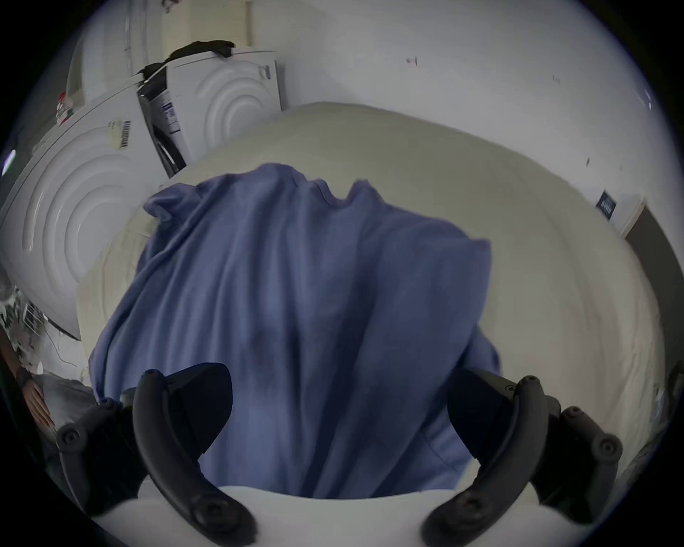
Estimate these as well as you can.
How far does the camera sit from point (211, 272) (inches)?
I'd estimate 7.6 in.
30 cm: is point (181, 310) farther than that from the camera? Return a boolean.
false
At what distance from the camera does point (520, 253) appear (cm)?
19.9 cm from the camera.
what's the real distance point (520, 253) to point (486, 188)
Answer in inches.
My estimate is 6.5 in.
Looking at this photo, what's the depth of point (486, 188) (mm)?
Estimated at 292 mm.
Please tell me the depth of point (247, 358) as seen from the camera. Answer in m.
I'd say 0.145 m.
